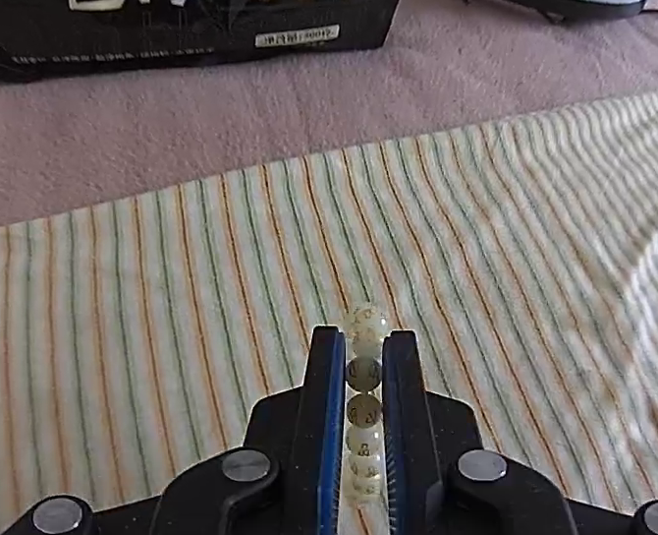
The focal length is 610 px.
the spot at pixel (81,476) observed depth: 0.186 m.
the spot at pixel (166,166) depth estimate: 0.264 m.
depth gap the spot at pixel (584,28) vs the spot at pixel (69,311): 0.167 m.
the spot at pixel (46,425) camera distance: 0.194 m.
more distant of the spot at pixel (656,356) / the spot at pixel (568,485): The spot at pixel (656,356).
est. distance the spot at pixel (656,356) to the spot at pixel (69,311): 0.246 m.
